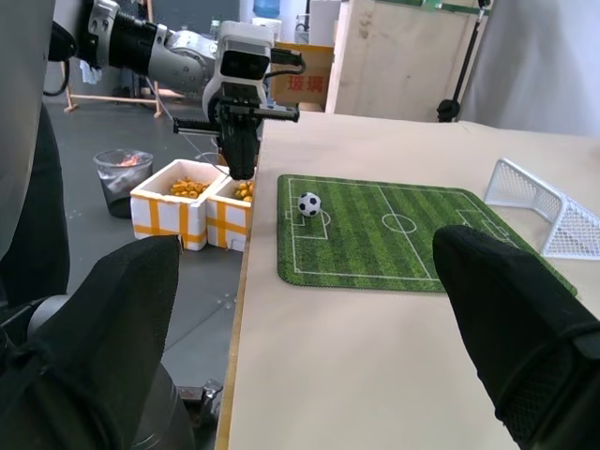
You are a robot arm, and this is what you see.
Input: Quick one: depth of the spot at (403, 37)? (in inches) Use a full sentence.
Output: Measured from the camera, the spot at (403, 37) is 46.7 in away.
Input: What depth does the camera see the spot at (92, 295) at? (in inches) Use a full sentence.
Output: From the lens, the spot at (92, 295) is about 2.6 in away.
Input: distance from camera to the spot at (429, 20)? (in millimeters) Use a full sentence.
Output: The spot at (429, 20) is at a depth of 1157 mm.
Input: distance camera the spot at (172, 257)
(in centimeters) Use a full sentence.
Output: From the viewpoint of this photo, the spot at (172, 257) is 9.3 cm away.
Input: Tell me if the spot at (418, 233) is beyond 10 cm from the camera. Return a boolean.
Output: true
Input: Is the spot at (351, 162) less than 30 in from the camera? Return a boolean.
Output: true
